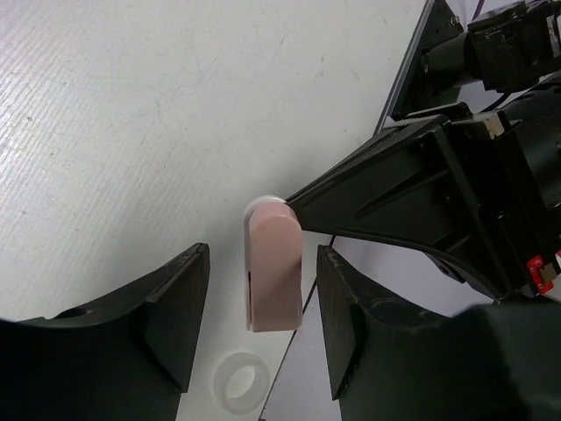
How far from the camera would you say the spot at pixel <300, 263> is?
Roughly 14.9 cm

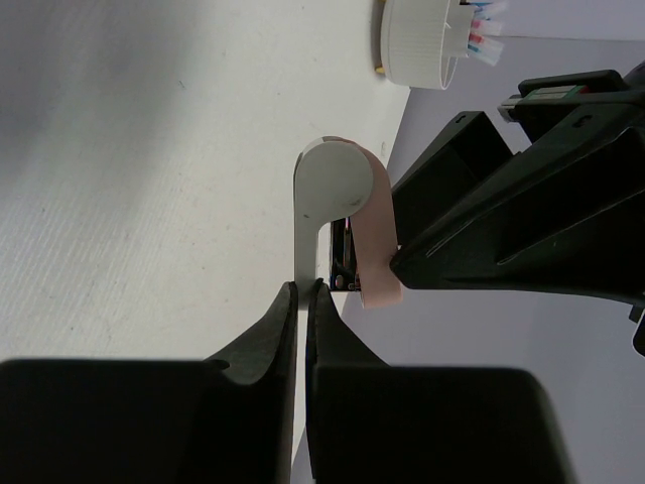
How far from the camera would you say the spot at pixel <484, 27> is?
Roughly 53.0 cm

